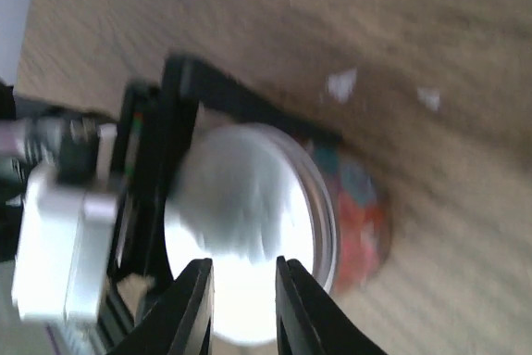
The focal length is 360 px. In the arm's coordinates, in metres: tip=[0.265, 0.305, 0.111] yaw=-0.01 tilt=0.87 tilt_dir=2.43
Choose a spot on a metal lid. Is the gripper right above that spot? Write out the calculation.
Metal lid: pixel (238, 213)
Where the gripper would land: (328, 253)
Offset right in the picture: about -0.030 m
Offset up in the picture: about 0.014 m
Picture right, in the arm's axes = (cos(yaw), sin(yaw)) = (cos(-0.01), sin(-0.01)) = (1.000, -0.010)
Picture up, in the arm's axes = (-sin(yaw), cos(yaw)) = (0.010, 1.000)
Move = offset right * picture right + offset up * picture up = -0.030 * (1.000, -0.010) + 0.014 * (0.010, 1.000) = (-0.030, 0.014) m
Goal = tip + move = (0.265, 0.305) + (-0.030, 0.014) = (0.235, 0.319) m
Length of the move = sqrt((-0.030)^2 + 0.014^2) = 0.033 m
Lined up (within 0.02 m)? 0.033 >= 0.02, so no
